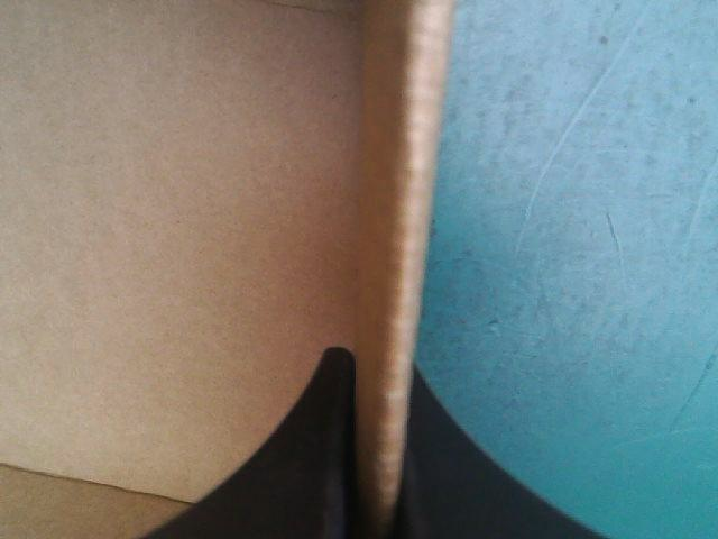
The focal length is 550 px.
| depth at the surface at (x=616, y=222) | 17.4cm |
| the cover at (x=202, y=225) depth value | 17.8cm |
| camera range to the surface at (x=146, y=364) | 19.1cm |
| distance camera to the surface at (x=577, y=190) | 17.3cm |
